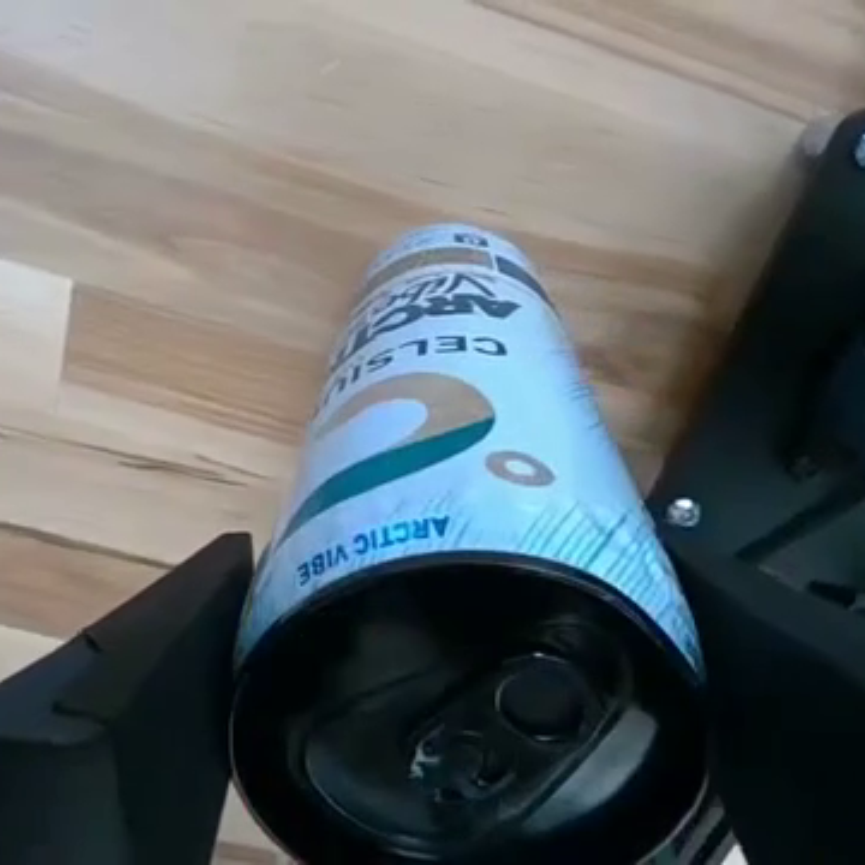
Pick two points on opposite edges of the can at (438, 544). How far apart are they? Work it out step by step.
Real size ≈ 4.5 cm
Endpoints: (270, 544), (659, 544)
Apparent size = 659 - 270 = 389 px
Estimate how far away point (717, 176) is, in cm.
21.2
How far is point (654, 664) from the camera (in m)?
0.078
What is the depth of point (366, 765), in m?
0.084
